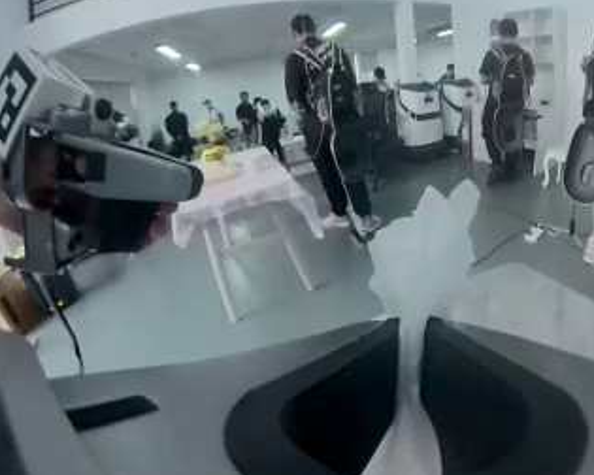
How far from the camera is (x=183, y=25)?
3.370 metres

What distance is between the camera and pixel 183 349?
71.42 inches

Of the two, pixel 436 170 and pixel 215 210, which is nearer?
pixel 215 210

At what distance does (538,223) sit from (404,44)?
3221 mm

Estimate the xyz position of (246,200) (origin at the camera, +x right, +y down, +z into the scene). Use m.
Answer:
(-0.241, -0.167, 1.409)

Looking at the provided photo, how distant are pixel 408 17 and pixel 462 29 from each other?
2.807 ft

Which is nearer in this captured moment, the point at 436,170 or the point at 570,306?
the point at 570,306

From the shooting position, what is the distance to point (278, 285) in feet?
6.919

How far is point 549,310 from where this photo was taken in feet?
1.374

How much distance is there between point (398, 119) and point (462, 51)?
5.263 ft

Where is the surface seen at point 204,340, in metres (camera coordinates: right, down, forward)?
(-0.577, 0.620, 1.845)

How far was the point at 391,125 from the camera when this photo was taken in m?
3.349

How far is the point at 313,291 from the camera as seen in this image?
1960 millimetres

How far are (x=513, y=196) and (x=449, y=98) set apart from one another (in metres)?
1.883

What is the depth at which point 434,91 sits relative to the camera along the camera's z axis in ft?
9.743

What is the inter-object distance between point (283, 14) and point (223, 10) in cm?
96.8

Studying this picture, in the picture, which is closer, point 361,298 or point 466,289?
point 466,289

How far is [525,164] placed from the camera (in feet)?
8.189

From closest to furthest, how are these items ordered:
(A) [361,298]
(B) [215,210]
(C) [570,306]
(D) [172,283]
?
(C) [570,306] < (B) [215,210] < (A) [361,298] < (D) [172,283]

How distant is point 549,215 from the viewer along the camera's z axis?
66.27 inches

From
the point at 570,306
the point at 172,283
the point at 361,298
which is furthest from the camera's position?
the point at 172,283

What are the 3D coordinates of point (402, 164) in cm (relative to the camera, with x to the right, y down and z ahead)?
(133.7, -93.4, 345.5)

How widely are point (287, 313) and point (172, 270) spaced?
1.257 m
